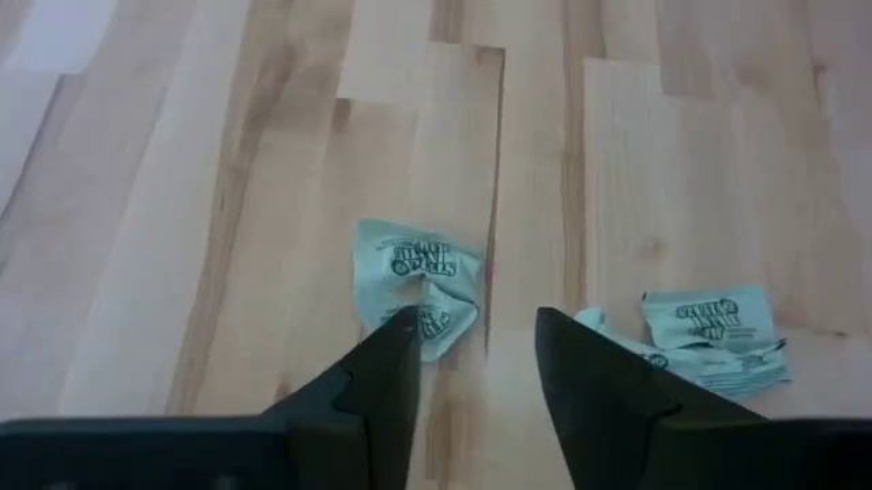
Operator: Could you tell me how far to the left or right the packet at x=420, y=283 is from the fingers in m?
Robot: 0.019 metres to the left.
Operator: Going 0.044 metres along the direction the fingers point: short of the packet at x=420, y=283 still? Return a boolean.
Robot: True
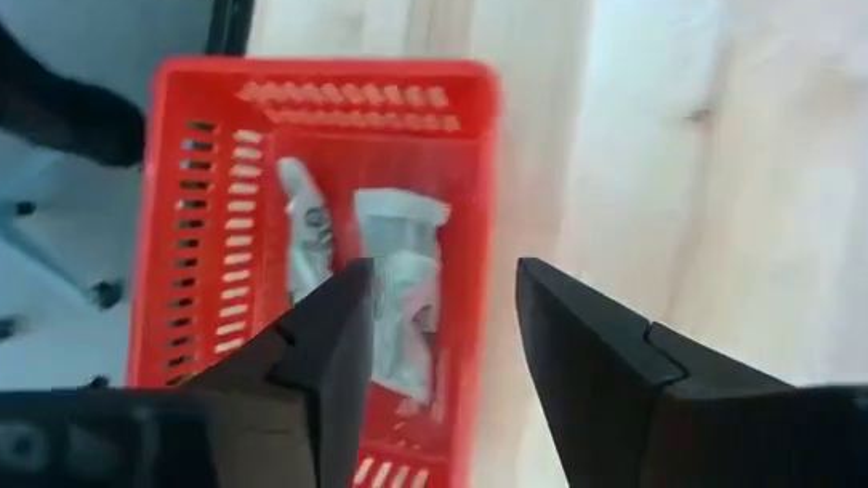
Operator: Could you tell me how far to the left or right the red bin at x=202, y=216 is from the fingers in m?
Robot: 0.085 metres to the left.
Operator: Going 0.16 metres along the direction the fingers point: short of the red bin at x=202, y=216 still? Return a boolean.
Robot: False
